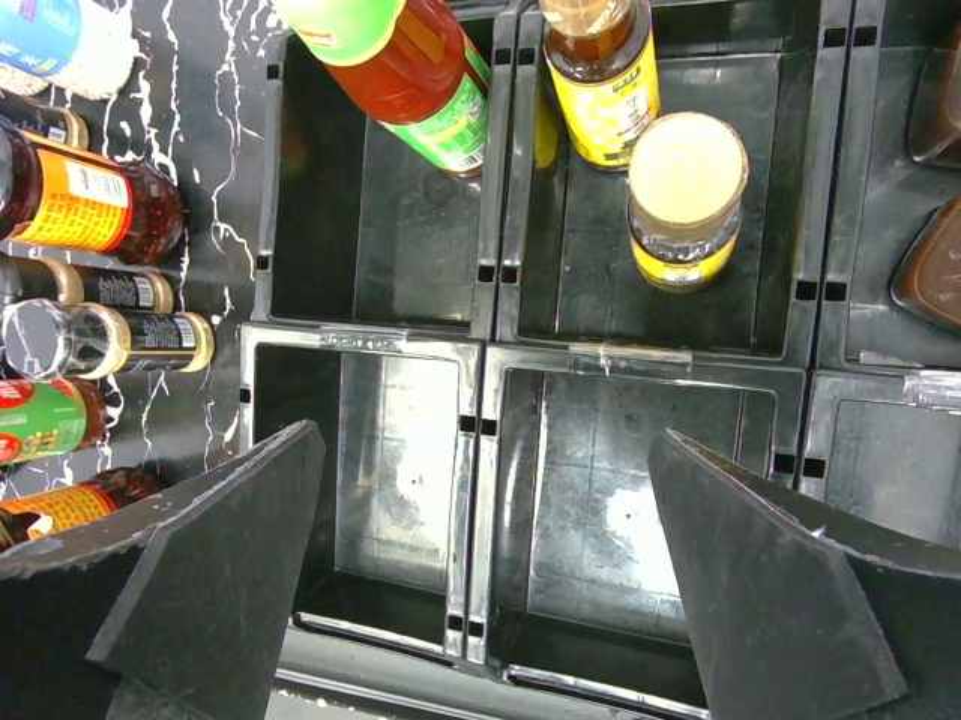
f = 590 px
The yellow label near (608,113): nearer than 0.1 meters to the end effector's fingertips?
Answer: no
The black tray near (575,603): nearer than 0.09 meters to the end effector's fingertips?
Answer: no
